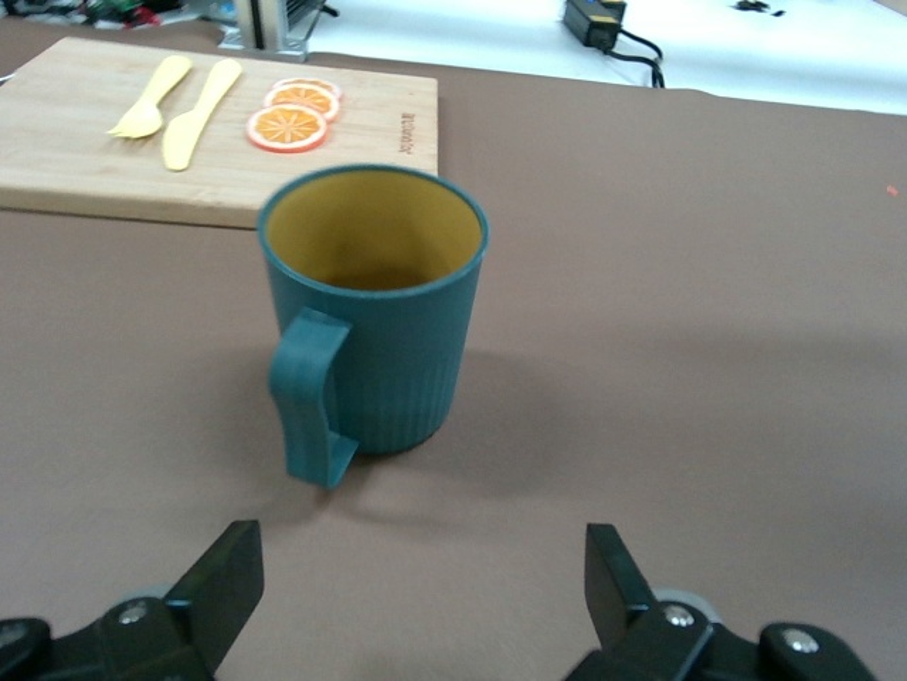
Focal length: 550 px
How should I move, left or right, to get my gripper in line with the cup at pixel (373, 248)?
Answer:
left
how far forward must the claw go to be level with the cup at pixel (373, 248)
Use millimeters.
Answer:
82
